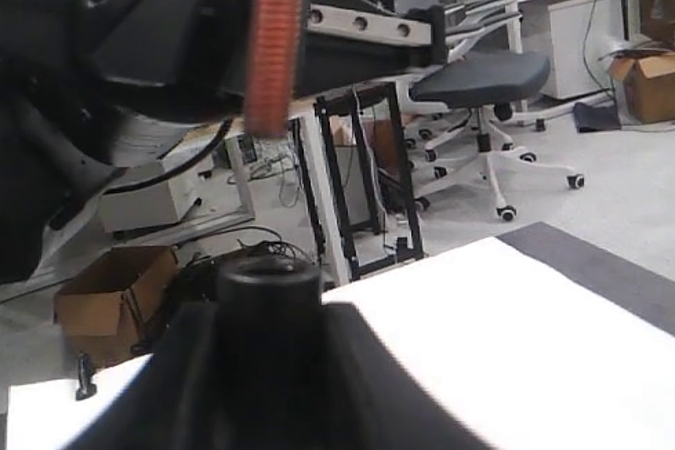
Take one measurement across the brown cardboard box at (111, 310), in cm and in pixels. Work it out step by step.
True size ≈ 43.7 cm
Edge pixels: (71, 342), (176, 261)
Apparent size = √((176 - 71)² + (342 - 261)²) = 133 px
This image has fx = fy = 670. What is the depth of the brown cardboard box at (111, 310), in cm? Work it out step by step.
Depth = focal length × true size / apparent size = 670 × 43.7 / 133 = 220.1 cm
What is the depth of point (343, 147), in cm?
266.1
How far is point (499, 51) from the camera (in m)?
3.06
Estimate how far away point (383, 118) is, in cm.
272.1
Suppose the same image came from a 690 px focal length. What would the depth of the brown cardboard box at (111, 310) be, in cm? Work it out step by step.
Depth = focal length × true size / apparent size = 690 × 43.7 / 133 = 226.7 cm
